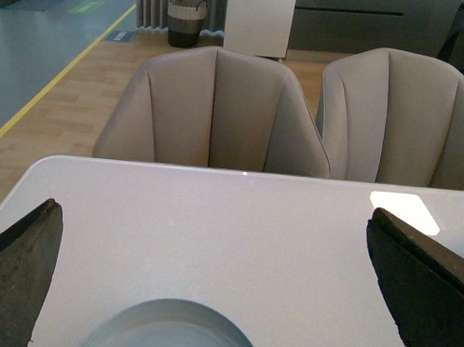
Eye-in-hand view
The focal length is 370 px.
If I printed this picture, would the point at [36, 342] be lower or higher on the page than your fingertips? Lower
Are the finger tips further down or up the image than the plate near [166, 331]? Up
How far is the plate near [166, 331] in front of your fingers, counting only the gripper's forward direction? 7.1 in
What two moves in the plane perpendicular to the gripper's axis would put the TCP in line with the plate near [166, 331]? Left 0.9 in / down 13.4 in
